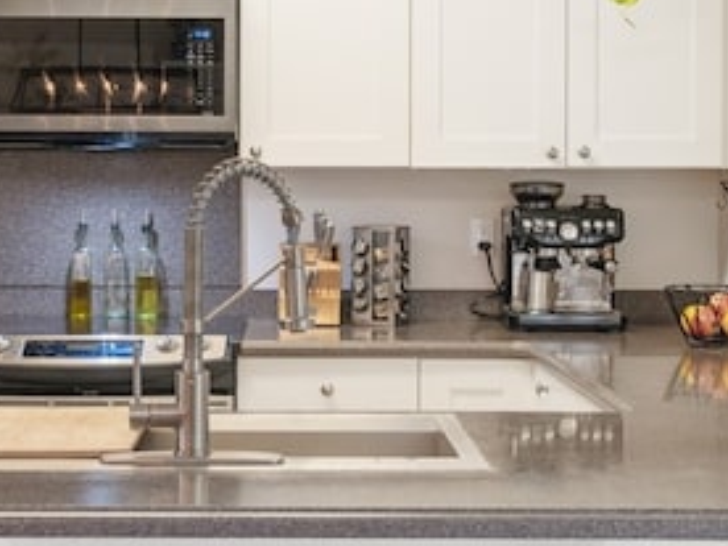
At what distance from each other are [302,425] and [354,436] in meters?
0.10

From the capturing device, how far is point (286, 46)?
3.77 m

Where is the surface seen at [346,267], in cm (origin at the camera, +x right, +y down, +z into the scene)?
(-5, -2, 411)

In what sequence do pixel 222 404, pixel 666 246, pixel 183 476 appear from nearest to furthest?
pixel 183 476, pixel 222 404, pixel 666 246

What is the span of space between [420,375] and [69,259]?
1.12 meters

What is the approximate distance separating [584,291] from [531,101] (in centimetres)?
53

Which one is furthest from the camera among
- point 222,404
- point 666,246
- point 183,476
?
point 666,246

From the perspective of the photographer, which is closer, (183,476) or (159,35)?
(183,476)

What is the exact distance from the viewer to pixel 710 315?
342cm

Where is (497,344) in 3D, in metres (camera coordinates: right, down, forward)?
(0.33, 0.17, 3.58)

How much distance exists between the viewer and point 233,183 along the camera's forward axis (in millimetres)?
4090

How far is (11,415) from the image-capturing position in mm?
2242

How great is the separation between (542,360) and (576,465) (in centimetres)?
150

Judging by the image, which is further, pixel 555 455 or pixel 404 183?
pixel 404 183

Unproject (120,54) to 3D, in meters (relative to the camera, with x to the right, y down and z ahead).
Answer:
(-0.63, -0.56, 3.63)

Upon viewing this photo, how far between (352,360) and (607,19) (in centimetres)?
114

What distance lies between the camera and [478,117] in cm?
382

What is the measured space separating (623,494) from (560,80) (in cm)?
221

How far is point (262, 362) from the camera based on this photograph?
11.7 ft

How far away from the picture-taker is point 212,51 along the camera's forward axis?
11.9 ft

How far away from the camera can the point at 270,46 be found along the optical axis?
376cm

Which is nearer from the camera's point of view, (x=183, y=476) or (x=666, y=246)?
(x=183, y=476)

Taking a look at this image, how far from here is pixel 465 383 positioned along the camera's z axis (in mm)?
3596
